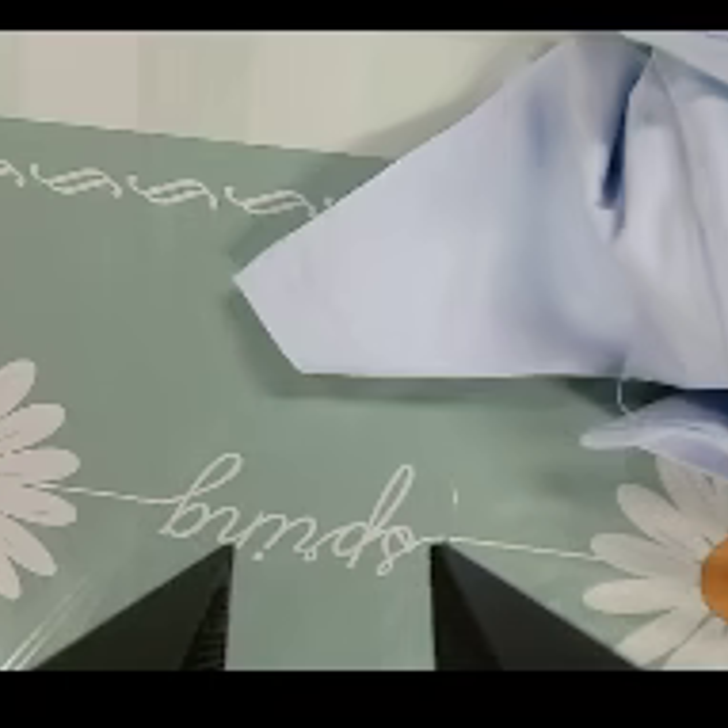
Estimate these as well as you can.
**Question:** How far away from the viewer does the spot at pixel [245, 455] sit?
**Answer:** 339 mm

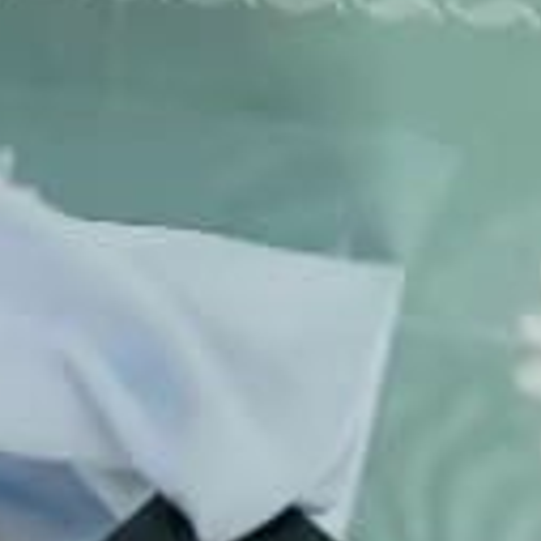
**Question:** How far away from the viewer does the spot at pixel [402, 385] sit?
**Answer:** 416 mm

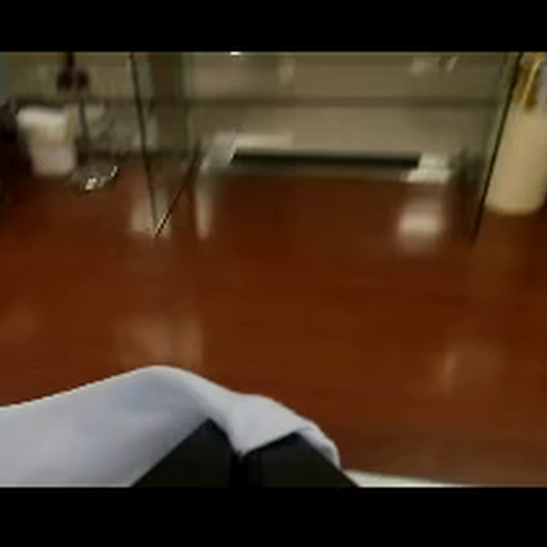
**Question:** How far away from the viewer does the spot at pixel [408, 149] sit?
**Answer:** 1971 mm

